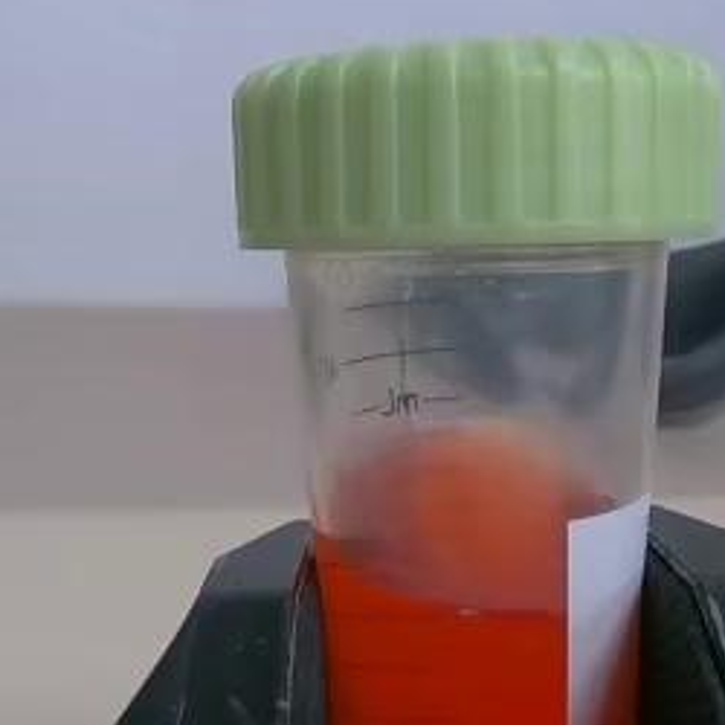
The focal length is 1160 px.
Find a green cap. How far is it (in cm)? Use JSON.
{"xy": [456, 143], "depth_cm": 6.7}
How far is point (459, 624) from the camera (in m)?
0.076
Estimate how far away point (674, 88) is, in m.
0.069
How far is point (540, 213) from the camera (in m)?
0.068
